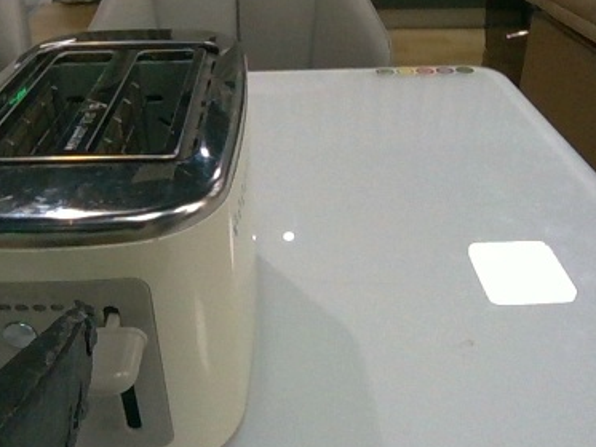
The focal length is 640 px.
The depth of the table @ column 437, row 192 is 624 millimetres.
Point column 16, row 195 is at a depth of 260 millimetres.
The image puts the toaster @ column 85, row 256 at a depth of 253 millimetres.
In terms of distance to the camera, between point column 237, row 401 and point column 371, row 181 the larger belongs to point column 371, row 181.
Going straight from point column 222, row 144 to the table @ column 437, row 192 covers 365 millimetres.
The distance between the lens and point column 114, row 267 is 258 millimetres.
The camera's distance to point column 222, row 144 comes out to 302 millimetres.
